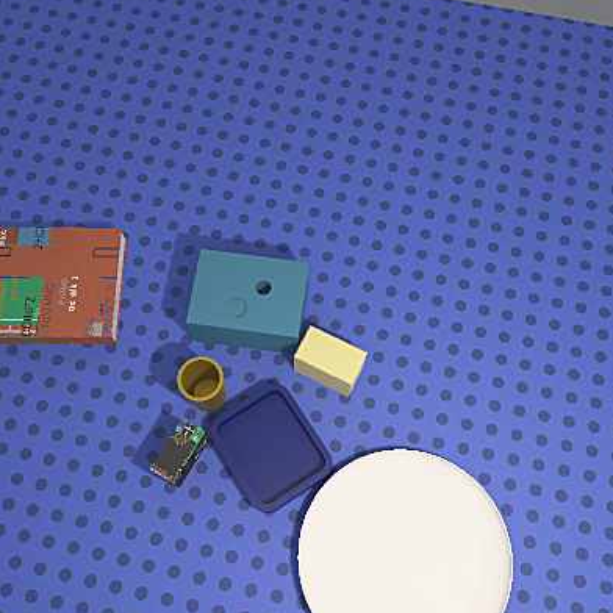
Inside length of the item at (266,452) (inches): 4.0
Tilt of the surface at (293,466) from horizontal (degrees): 0
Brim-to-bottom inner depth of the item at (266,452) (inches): 0.7
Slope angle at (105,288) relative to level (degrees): 0
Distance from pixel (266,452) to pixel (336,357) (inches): 5.2
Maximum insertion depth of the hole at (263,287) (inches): 0.9
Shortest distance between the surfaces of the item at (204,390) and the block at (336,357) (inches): 3.0
